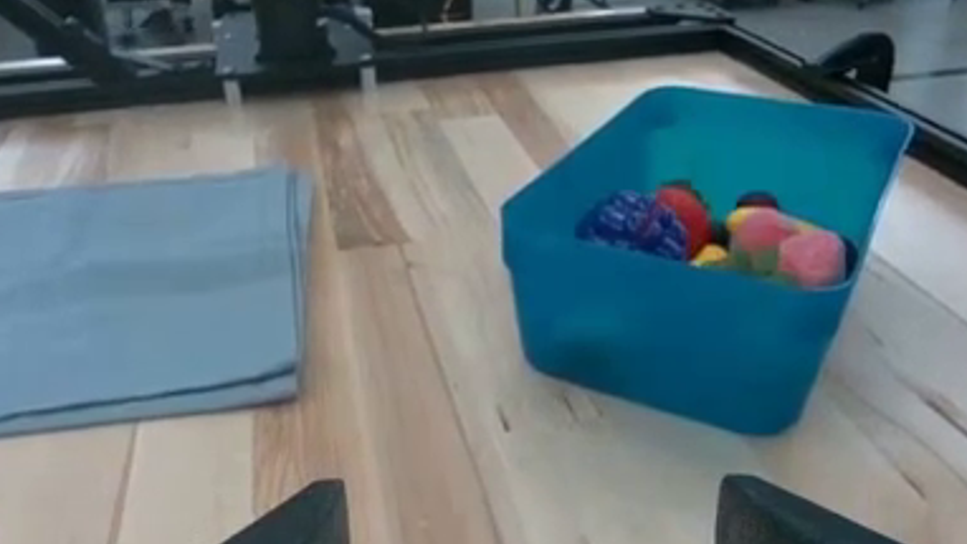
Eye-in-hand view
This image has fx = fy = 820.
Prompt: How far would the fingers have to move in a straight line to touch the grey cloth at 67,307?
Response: The fingertips are 34.0 cm from the grey cloth at 67,307.

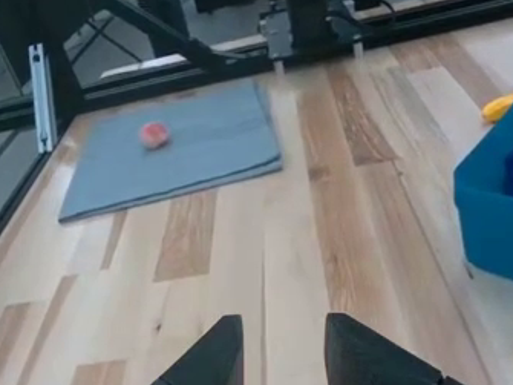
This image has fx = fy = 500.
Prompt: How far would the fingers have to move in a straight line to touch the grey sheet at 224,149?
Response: The fingertips are 44.2 cm from the grey sheet at 224,149.

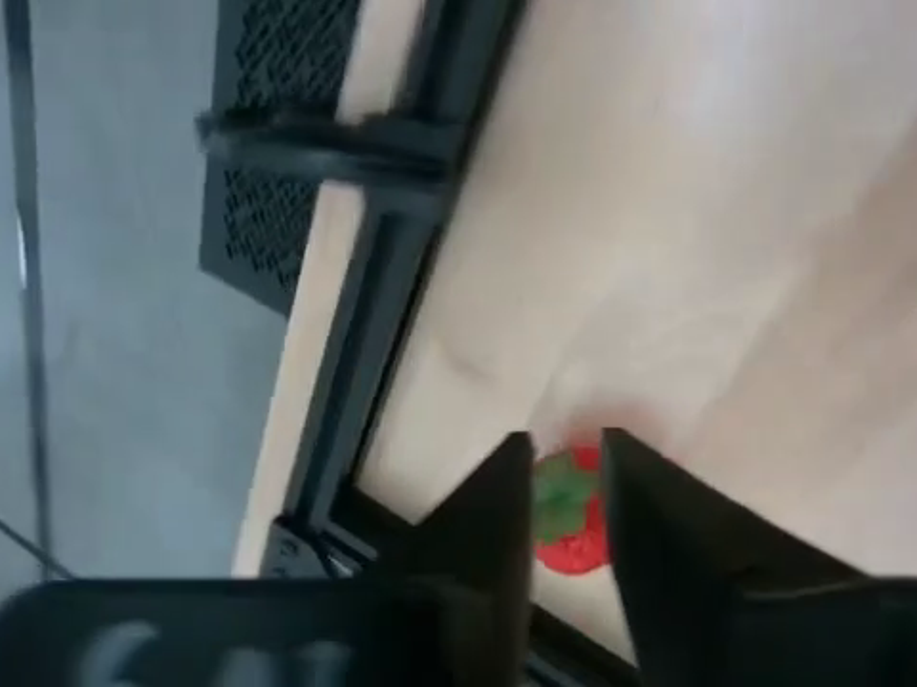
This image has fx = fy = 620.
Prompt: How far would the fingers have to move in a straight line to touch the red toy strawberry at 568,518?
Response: The fingertips are 7.9 cm from the red toy strawberry at 568,518.

